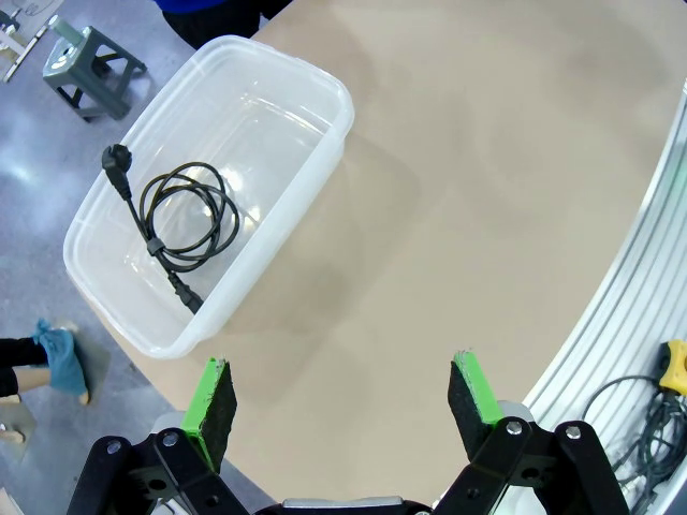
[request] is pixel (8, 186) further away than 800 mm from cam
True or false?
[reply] true
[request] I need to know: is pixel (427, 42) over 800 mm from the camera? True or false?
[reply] false
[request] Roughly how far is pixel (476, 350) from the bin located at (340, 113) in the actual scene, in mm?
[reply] It's about 292 mm.
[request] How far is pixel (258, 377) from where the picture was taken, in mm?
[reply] Roughly 439 mm from the viewpoint.
